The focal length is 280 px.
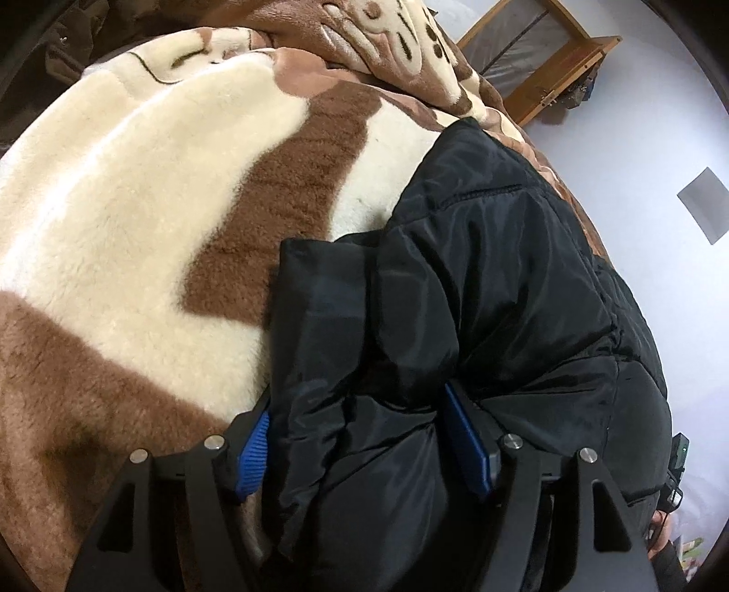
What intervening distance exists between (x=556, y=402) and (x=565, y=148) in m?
2.449

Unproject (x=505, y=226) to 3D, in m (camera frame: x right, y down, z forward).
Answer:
(0.063, -0.037, 0.106)

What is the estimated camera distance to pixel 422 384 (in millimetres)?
96

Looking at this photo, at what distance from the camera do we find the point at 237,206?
12.7 centimetres

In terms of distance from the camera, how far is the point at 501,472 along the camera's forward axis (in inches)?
2.53

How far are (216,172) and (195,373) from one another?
0.110 m

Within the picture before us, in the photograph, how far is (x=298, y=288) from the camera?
0.098 m

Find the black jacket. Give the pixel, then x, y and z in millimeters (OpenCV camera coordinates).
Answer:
(479, 296), at (45, -6, 101)

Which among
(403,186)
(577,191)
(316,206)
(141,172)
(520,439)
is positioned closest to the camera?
(520,439)

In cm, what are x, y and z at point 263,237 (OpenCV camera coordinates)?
(-4.7, -3.6, 12.6)

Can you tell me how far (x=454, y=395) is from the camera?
98mm

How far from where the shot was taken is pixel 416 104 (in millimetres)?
345

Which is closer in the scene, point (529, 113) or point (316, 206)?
point (316, 206)

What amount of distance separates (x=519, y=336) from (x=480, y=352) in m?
0.018

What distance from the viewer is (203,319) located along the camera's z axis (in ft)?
0.315

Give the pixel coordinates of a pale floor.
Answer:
[638,137]

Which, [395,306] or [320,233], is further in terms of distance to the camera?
[320,233]

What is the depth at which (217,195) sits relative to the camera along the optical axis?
4.84 inches
